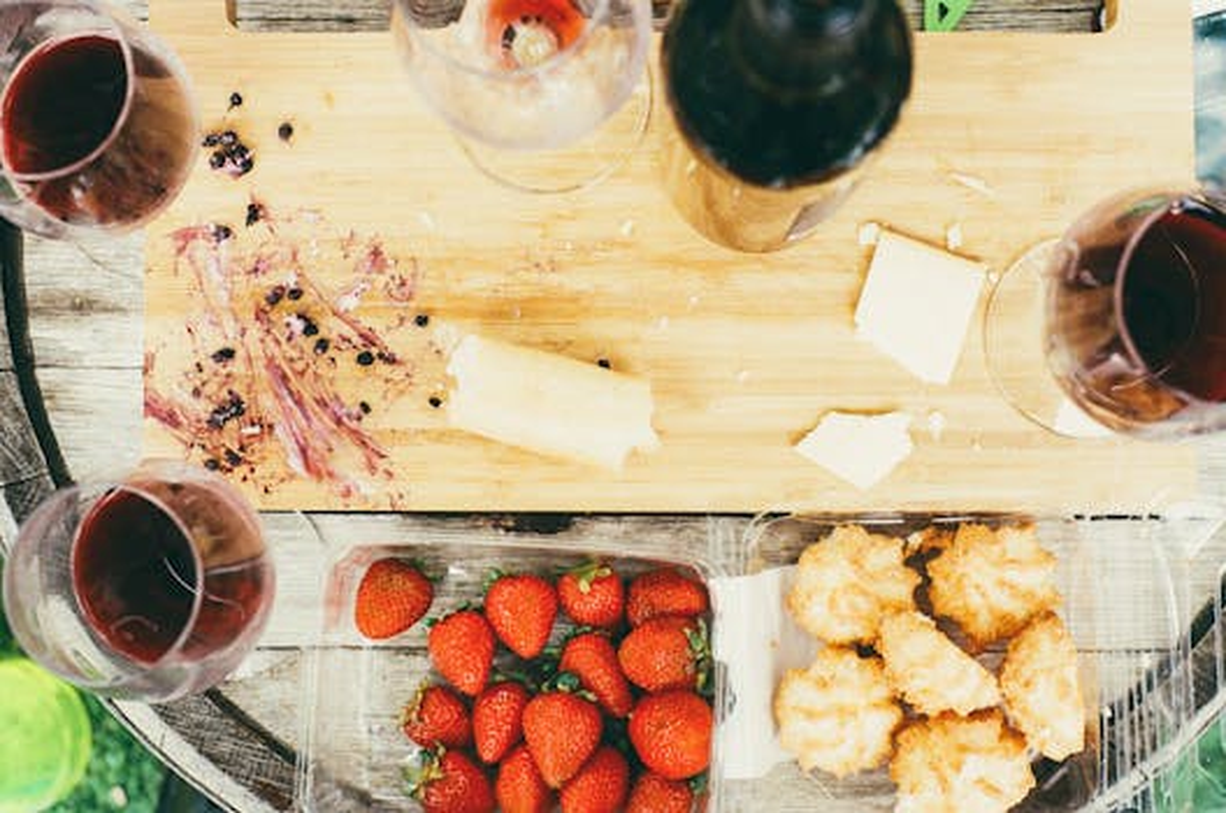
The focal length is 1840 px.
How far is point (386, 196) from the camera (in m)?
0.70
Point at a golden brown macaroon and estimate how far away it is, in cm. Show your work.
Location: (1046, 688)
Edge pixels: (1036, 619), (1055, 758)
Size in the image = √((1055 − 1036)² + (758 − 619)²) = 140 px
Actual size ≈ 5.2 cm
Depth = focal length × actual size ÷ size in the image = 1840 × 5.2 ÷ 140 = 68.3 cm
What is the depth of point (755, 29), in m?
0.54
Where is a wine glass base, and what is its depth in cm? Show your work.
Location: (1029, 349)
Edge pixels: (1008, 268), (1055, 433)
Size in the image = √((1055 − 1008)² + (433 − 268)²) = 172 px
Actual size ≈ 6.5 cm
Depth = focal length × actual size ÷ size in the image = 1840 × 6.5 ÷ 172 = 69.5 cm
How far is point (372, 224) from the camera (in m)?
0.70
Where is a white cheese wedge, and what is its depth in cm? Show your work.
Location: (549, 403)
Edge pixels: (449, 372), (658, 437)
Size in the image = √((658 − 449)² + (437 − 372)²) = 219 px
Actual size ≈ 8.1 cm
Depth = focal length × actual size ÷ size in the image = 1840 × 8.1 ÷ 219 = 68.1 cm
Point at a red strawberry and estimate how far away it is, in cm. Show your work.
Location: (560, 735)
Edge pixels: (556, 786), (565, 693)
Size in the image = √((565 − 556)² + (786 − 693)²) = 93 px
Actual size ≈ 3.5 cm
Depth = focal length × actual size ÷ size in the image = 1840 × 3.5 ÷ 93 = 69.2 cm
